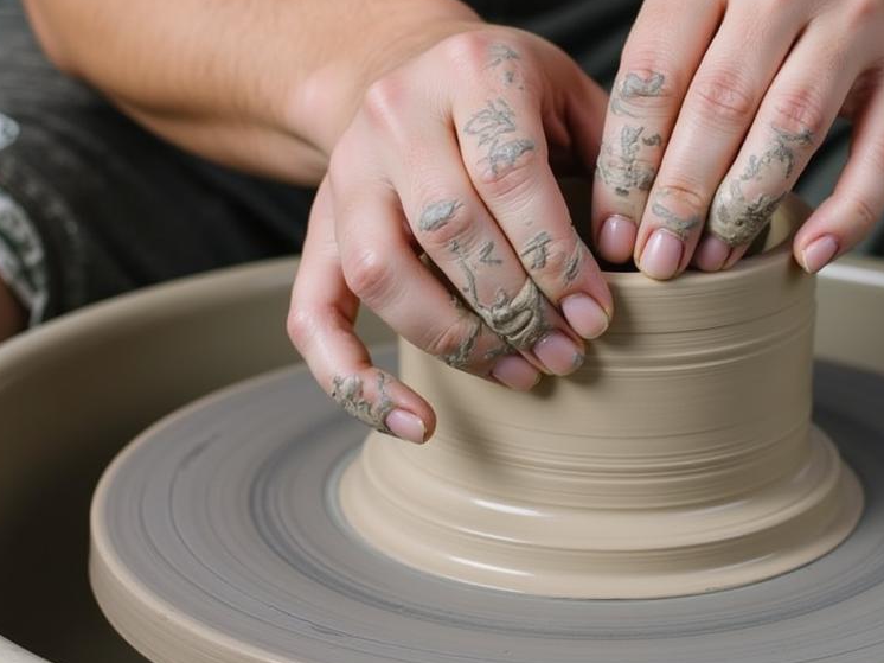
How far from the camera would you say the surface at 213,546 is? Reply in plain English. Approximately 73.5cm.
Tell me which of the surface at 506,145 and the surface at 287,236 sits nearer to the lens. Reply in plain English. The surface at 506,145 is nearer.
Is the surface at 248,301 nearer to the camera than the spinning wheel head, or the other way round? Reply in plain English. Closer: the spinning wheel head
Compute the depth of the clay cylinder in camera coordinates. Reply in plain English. The depth is 70.3cm.
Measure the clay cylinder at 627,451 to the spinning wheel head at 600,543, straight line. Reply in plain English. Close to 2.8cm.
